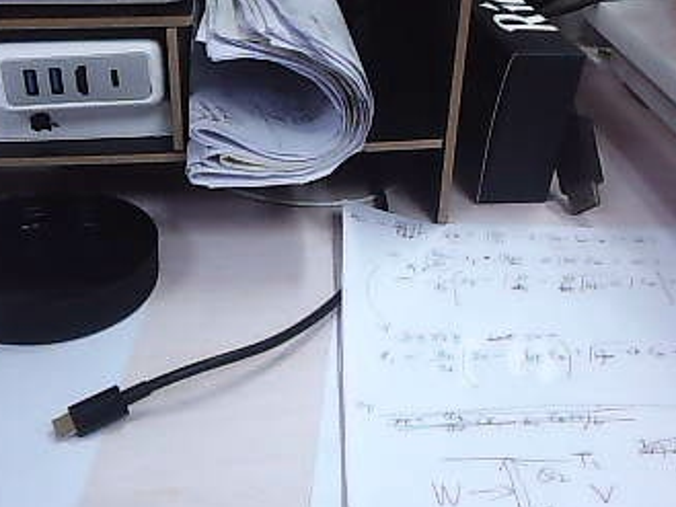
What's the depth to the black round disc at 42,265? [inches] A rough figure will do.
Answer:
16 in
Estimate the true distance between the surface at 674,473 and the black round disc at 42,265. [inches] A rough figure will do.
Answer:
10 in
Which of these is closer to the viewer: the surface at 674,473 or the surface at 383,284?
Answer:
the surface at 674,473
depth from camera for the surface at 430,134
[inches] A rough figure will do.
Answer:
17 in
